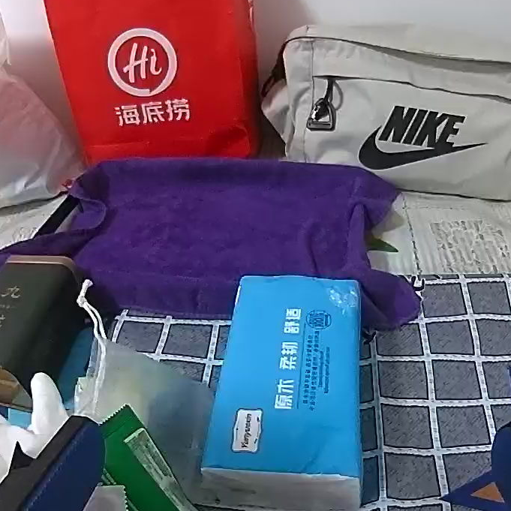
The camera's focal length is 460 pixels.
Prompt: Someone faces the lens and wants the blue tissue pack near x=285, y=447. Starting from the Nike pouch, which way should they reach, their right or left?
Response: Right.

Prompt: Sorting objects by depth in ascending order, with depth measured from the camera, which comes first, the blue tissue pack or the Nike pouch?
Response: The blue tissue pack.

Prompt: If I exchange the positions of the Nike pouch and the blue tissue pack, which way does the blue tissue pack travel in this photo, right or left?
Response: Right.

Prompt: If you convert top-origin pixel y to y-up coordinates using y' = height - y, which has the larger y', the blue tissue pack or the Nike pouch?
Response: The Nike pouch.

